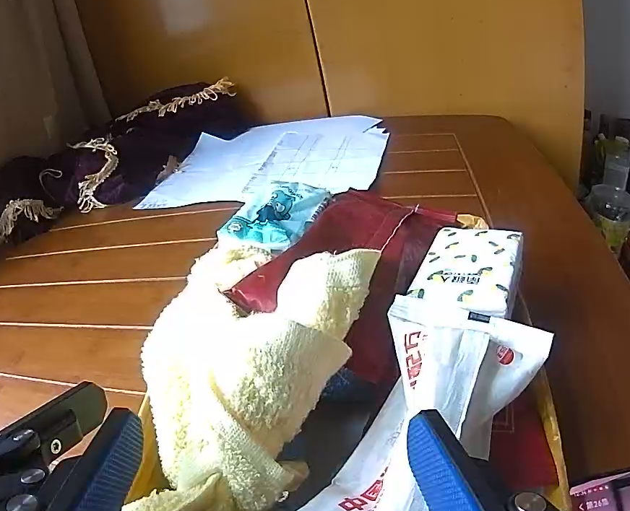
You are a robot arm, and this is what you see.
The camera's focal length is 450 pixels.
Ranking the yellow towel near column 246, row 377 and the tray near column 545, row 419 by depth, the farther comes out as the tray.
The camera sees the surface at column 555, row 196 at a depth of 40 cm.
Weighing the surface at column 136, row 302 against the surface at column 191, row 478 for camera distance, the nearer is the surface at column 191, row 478.
